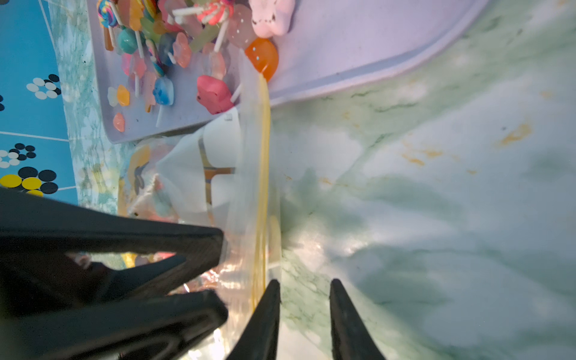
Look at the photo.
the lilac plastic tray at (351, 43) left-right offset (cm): right: 2.2
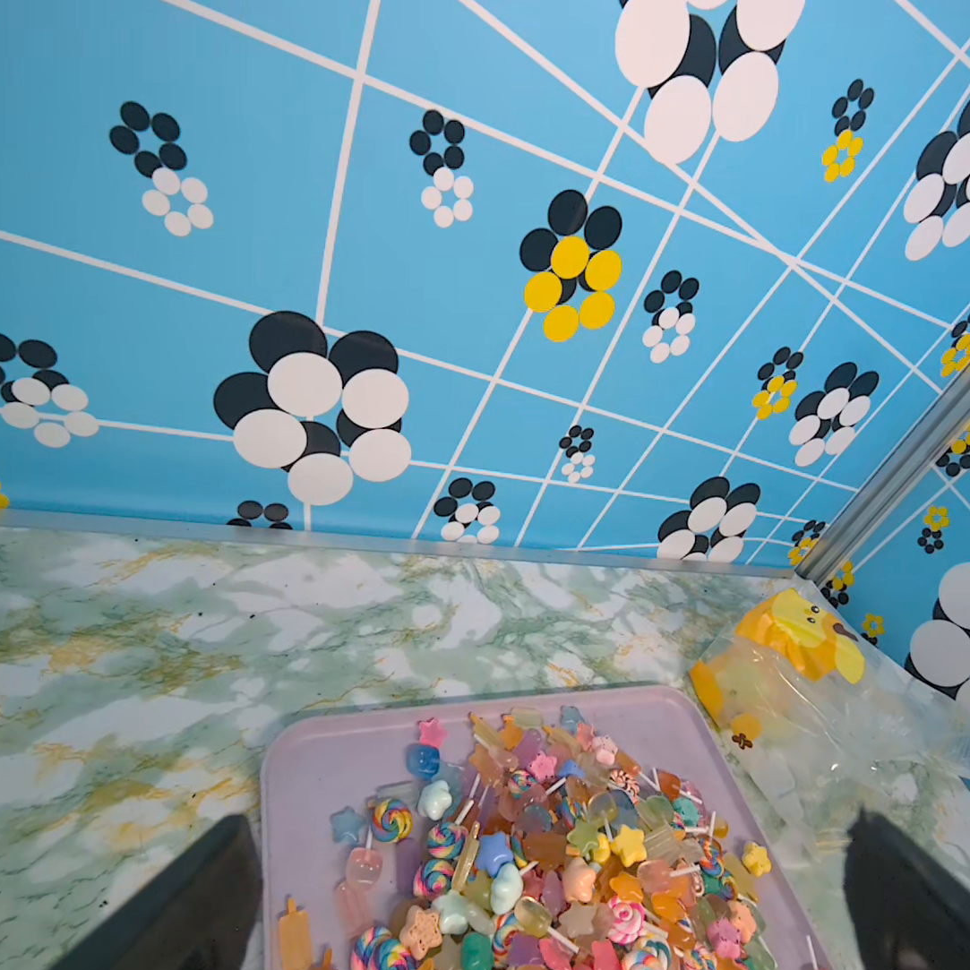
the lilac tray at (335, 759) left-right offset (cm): left: 14.1
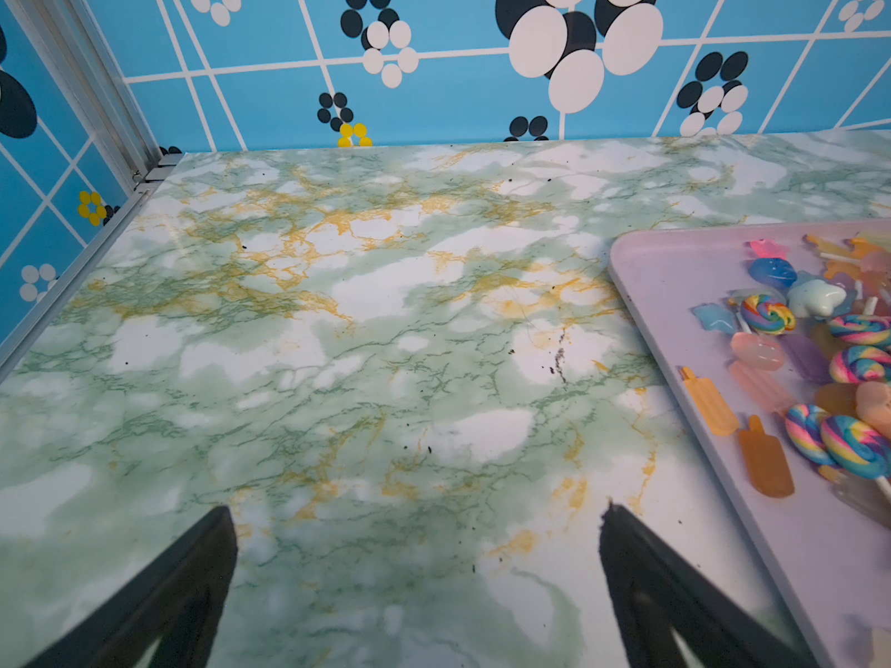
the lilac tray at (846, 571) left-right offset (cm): right: 17.1
